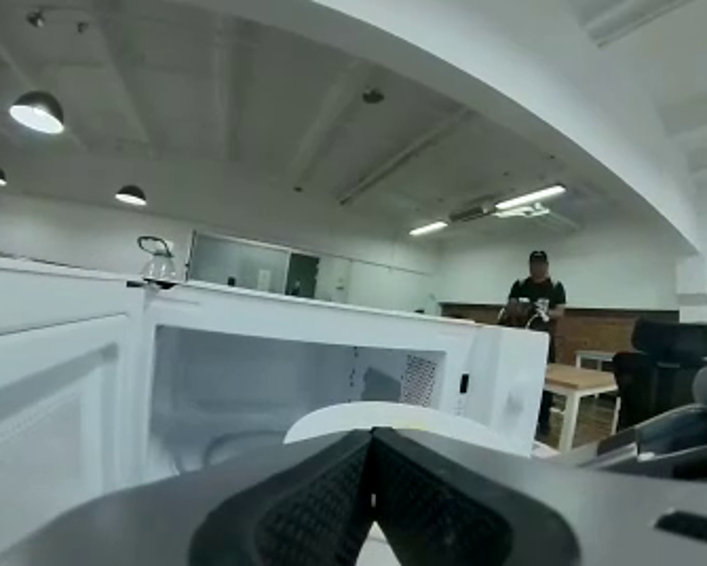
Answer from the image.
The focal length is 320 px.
Input: Estimate the camera's range to the point at (450, 72). Tell me briefly.
Output: Looks like 4.2 feet.
Input: Say which is nearer to the lens: the point at (421, 66) or the point at (292, 144). Tell me briefly.
Output: Looks like the point at (421, 66).
Input: what is distance of the point at (283, 233) to the camera
Answer in a sentence.
Output: It's about 17.0 feet away.
Input: i need the depth for the point at (452, 252)
Tell me briefly.
Output: 17.2 feet from the camera.
Input: In this image, which is closer: the point at (85, 315) or the point at (471, 233)? Answer in a sentence.
Output: The point at (85, 315) is closer to the camera.
